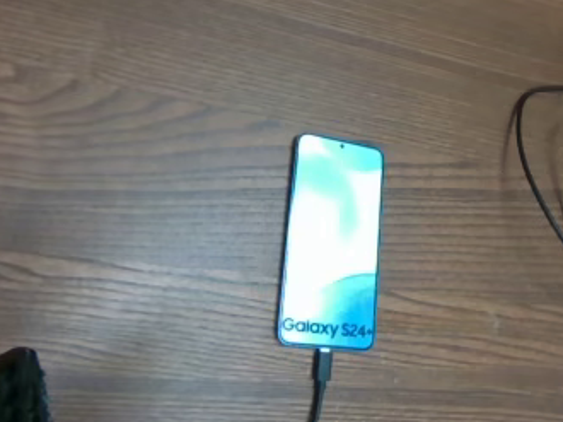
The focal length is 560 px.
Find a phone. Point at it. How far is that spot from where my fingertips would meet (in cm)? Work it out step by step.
Where the fingertips would meet: pixel (307, 378), depth ≈ 9.5 cm
Phone: pixel (333, 229), depth ≈ 42.2 cm
Forward = object depth − fingertip depth = 42.2 − 9.5 = 32.7 cm
Right of the fingertips ≈ 1.6 cm
Down from the fingertips ≈ 0.3 cm
Total distance = √(forward² + right² + down²) = √(32.7² + 1.6² + 0.3²) = 32.7 cm
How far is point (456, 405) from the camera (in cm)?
43.6
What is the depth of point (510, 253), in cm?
49.0
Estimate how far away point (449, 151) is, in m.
0.490
